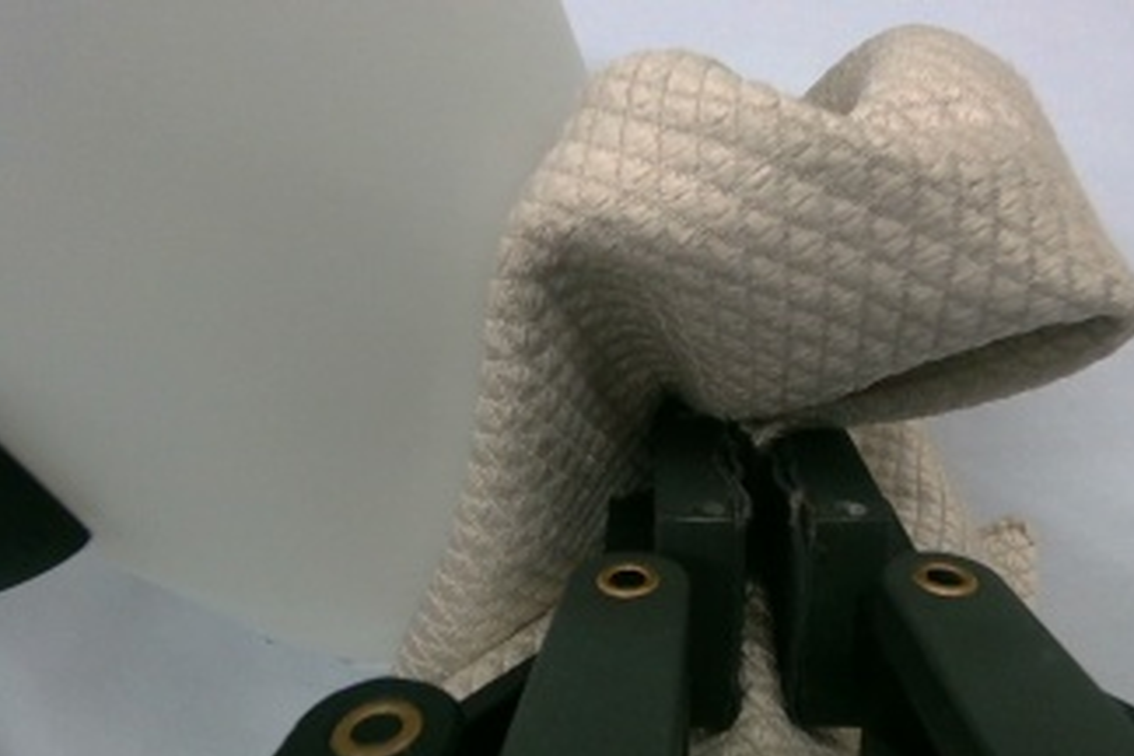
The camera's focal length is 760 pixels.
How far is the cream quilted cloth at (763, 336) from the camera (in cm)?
7.7
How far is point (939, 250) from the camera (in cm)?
7.0
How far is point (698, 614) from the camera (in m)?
0.08
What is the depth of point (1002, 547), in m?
0.11
